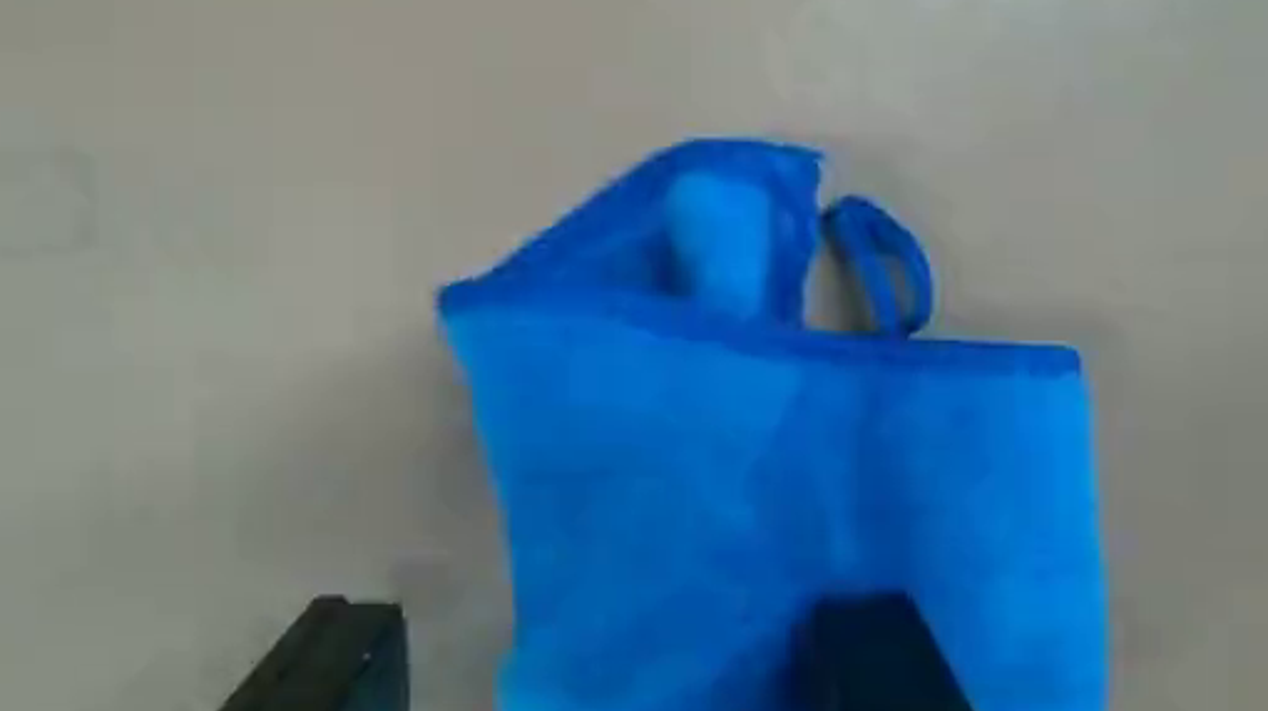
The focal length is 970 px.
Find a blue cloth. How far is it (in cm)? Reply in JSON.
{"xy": [784, 505], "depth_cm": 14.3}
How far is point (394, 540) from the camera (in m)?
0.197
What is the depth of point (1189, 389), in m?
0.182
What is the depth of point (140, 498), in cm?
20.1
